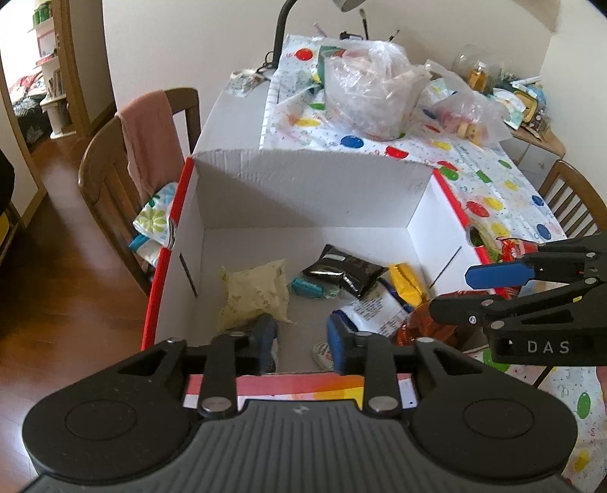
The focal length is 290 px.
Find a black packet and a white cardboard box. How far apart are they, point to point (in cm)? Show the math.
Black packet: at (344, 271), depth ≈ 29.0 cm
White cardboard box: at (245, 209), depth ≈ 32.7 cm
Gap across the image ≈ 13.0 cm
Depth gap = 32.7 - 29.0 = 3.7 cm
Distance = √(gap across the image² + depth gap²) = √(13.0² + 3.7²) = 13.5 cm
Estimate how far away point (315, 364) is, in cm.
25.5
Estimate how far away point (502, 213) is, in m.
0.45
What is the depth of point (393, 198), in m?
0.34
